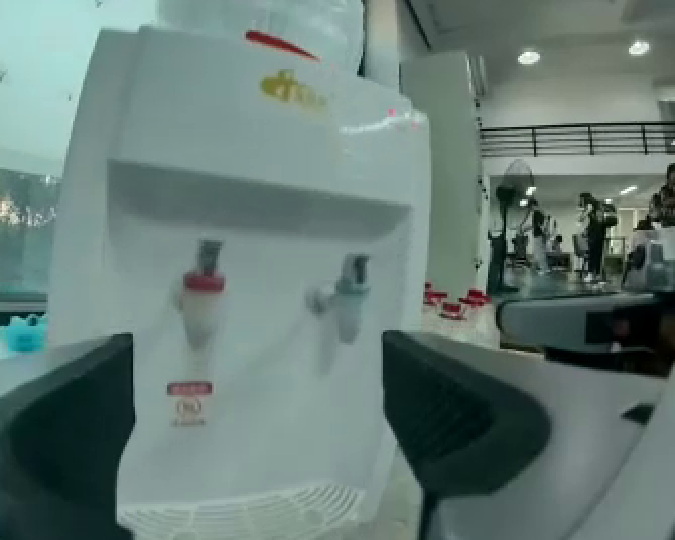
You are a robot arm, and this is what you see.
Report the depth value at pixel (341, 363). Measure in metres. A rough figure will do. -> ~0.29 metres
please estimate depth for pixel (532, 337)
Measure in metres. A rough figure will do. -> ~0.23 metres
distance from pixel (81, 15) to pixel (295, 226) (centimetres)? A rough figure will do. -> ~92 centimetres
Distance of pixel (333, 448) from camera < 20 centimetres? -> nope
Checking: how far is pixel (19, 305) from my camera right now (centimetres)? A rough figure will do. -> ~51 centimetres
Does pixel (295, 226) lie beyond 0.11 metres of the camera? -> yep
